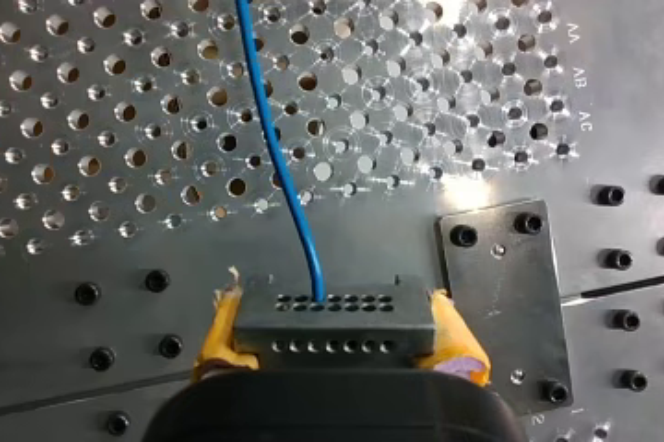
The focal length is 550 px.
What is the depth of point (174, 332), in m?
0.25
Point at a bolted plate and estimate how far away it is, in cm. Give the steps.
Pixel: (509, 304)
Edges: (490, 209), (522, 413)
Size in the image = sqrt((522 - 490)^2 + (413 - 209)^2) = 206 px
True size ≈ 9.8 cm
Depth = focal length * true size / size in the image = 550 * 9.8 / 206 = 26.2 cm
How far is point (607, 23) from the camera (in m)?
0.25
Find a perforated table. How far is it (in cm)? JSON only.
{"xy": [43, 166], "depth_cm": 24.2}
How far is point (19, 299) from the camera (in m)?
0.25
